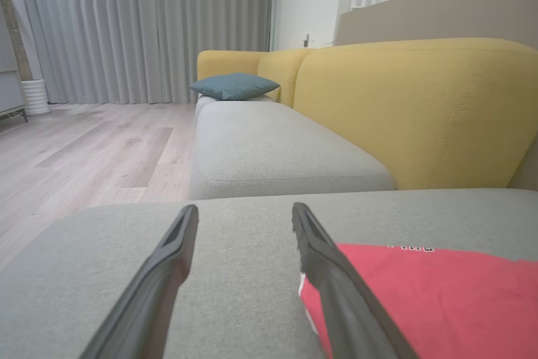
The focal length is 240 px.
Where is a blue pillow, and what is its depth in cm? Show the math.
Position in the image: (237, 86)
Opposite edges: (190, 86), (278, 86)
Apparent size = 278 − 190 = 88 px
Physical size ≈ 64.4 cm
Depth = focal length × physical size ÷ apparent size = 240 × 64.4 ÷ 88 = 175.6 cm
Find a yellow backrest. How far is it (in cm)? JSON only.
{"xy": [437, 102], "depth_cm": 58.2}
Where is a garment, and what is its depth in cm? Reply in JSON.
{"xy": [472, 303], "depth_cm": 18.2}
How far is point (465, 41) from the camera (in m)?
0.56
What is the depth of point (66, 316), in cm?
23.1
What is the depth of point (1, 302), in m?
0.25
